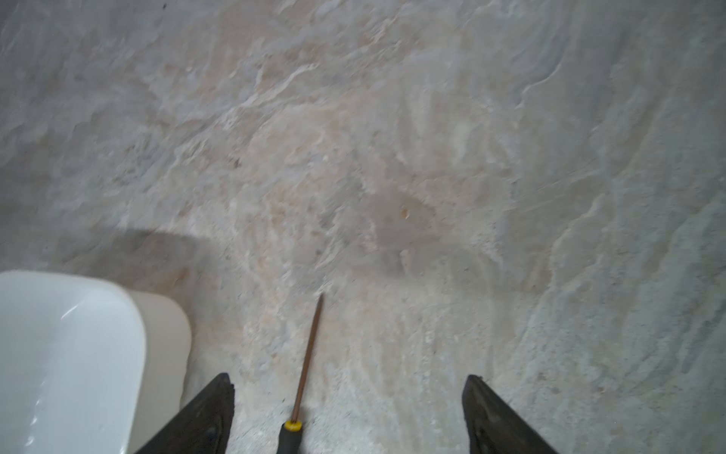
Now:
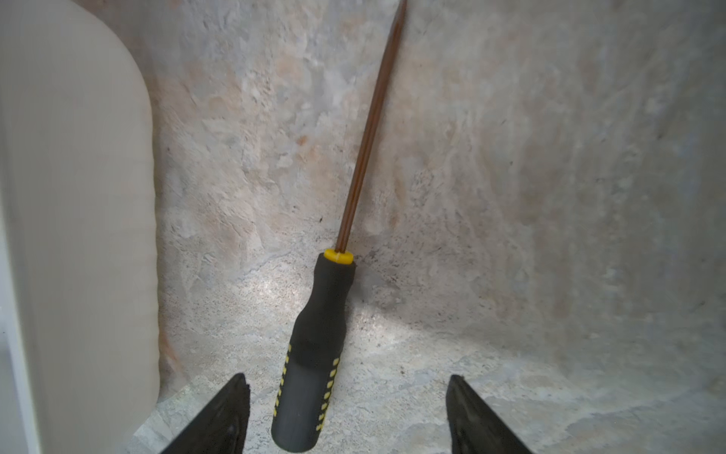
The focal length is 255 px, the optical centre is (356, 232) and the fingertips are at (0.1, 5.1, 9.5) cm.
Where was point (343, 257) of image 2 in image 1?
[295, 426]
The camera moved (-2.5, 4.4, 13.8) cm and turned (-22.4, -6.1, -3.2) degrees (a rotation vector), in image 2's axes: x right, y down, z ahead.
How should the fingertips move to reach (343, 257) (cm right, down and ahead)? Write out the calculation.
Same point in image 1: (295, 426)
Lens distortion: small, but non-square pixels can throw off triangulation
Depth by eye ≈ 11.3 cm
Right of the camera = (x − centre x) × depth ÷ focal length = (343 − 356) × 11.3 ÷ 255 = -0.6 cm
Down from the camera = (y − centre y) × depth ÷ focal length = (257 − 232) × 11.3 ÷ 255 = 1.1 cm
From the fingertips = (right, down, depth) − fingertips = (-0.6, 1.1, 11.3) − (0.1, 5.1, 9.5) = (-0.7, -4.0, 1.8) cm
Is that point where the fingertips would close? no
